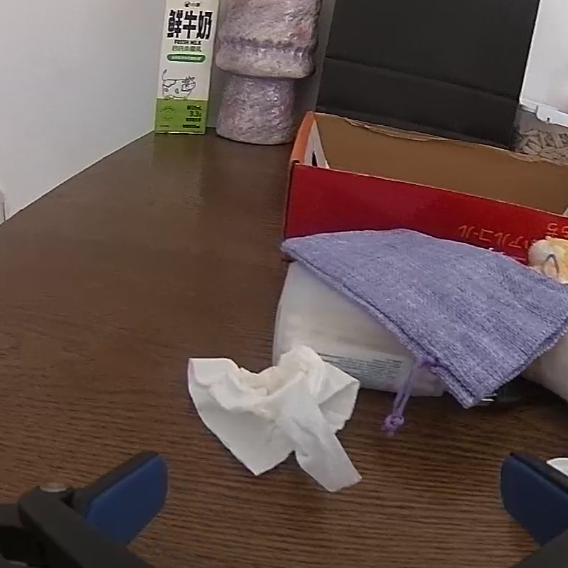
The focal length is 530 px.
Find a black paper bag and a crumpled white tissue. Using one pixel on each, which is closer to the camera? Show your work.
Black paper bag: at (431, 24), depth ≈ 57.1 cm
Crumpled white tissue: at (277, 411), depth ≈ 20.1 cm
Compare the depths: 20.1 < 57.1
Answer: crumpled white tissue
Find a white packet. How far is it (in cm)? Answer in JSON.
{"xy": [333, 327], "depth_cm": 24.1}
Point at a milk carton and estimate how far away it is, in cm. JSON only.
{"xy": [189, 56], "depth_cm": 61.5}
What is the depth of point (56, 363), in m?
0.24
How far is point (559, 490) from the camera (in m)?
0.10
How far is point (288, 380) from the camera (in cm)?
21.9
